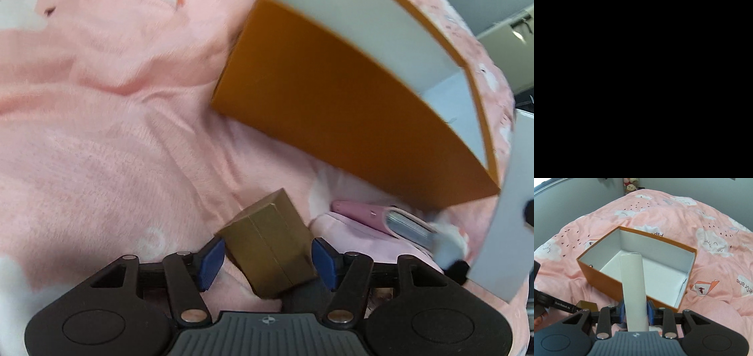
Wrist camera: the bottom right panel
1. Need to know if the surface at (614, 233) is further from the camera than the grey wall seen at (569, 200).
no
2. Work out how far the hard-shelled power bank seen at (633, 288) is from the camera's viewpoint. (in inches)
~4.9 inches
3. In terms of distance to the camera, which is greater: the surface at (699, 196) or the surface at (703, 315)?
the surface at (699, 196)
